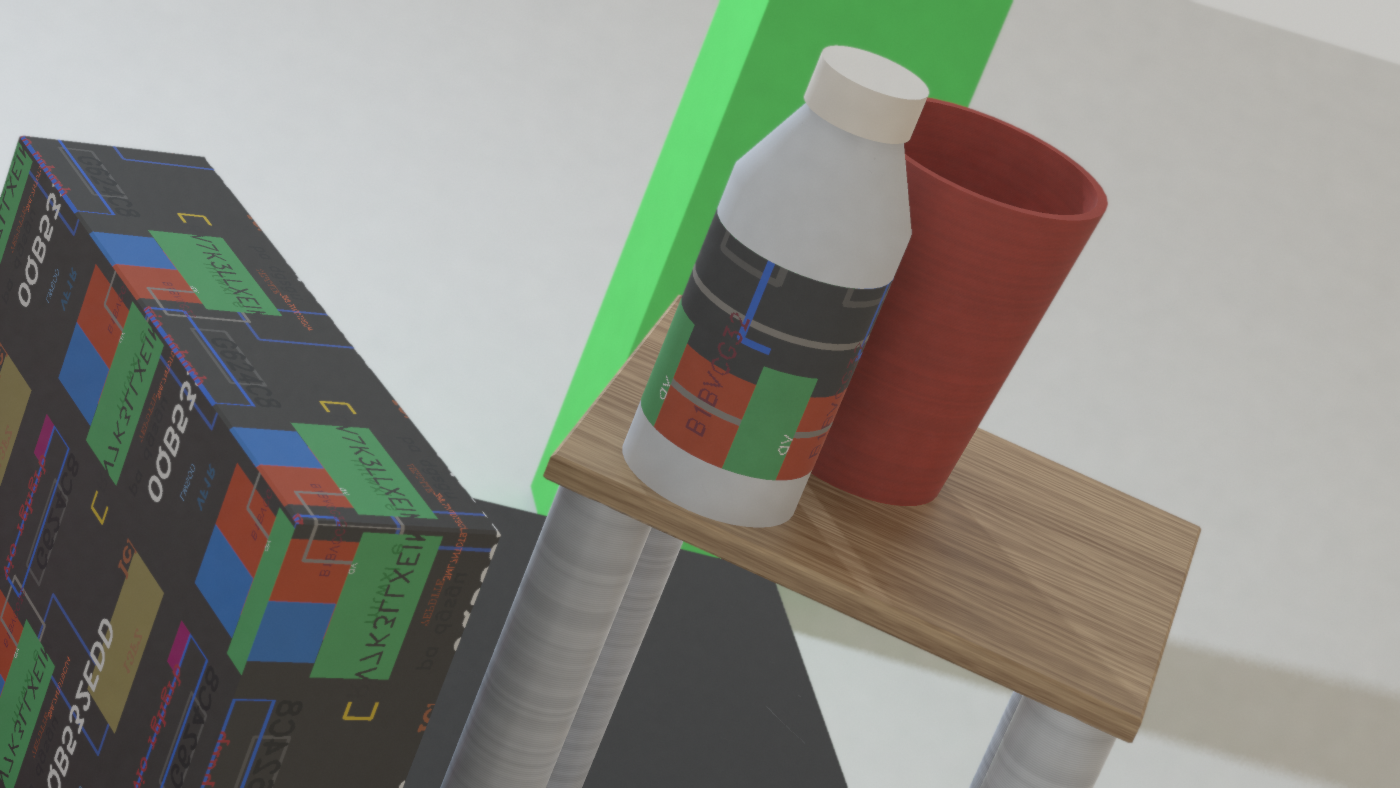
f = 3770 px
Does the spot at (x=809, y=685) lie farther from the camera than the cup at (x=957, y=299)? yes
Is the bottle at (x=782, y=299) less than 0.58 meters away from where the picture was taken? no
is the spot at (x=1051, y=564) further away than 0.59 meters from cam yes
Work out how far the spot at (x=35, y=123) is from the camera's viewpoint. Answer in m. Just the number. 4.009
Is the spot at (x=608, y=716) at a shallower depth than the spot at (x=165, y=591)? no
